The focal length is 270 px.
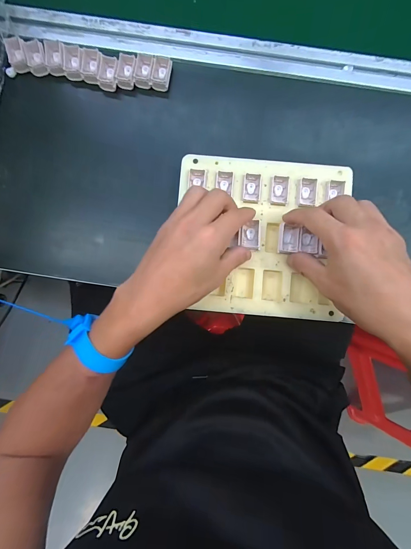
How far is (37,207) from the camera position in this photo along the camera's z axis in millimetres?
358

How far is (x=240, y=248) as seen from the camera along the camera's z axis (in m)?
0.29

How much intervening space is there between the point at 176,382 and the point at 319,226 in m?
0.29

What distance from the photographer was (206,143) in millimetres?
343

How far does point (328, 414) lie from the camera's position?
0.39 meters

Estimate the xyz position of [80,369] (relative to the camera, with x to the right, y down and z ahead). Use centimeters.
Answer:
(-11.6, 8.8, 25.3)

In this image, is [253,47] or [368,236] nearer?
[368,236]

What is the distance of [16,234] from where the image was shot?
14.16 inches

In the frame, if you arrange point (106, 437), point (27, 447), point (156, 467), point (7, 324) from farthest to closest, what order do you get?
1. point (7, 324)
2. point (106, 437)
3. point (156, 467)
4. point (27, 447)

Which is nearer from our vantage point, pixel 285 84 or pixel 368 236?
pixel 368 236

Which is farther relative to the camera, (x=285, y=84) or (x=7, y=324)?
(x=7, y=324)

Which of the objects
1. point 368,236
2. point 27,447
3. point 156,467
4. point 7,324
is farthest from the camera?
point 7,324

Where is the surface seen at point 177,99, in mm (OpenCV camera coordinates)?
(-36, -223, 349)

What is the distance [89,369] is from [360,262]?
0.25 metres

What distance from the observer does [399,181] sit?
13.49 inches

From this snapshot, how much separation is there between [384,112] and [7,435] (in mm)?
548

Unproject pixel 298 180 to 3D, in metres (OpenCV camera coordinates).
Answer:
(0.108, -0.108, 0.315)

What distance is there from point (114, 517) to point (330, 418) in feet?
0.99

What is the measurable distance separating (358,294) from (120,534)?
0.27 metres

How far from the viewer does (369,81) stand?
0.35 metres

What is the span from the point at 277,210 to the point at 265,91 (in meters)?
0.15

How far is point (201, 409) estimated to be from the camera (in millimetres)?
340

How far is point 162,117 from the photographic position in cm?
34.7
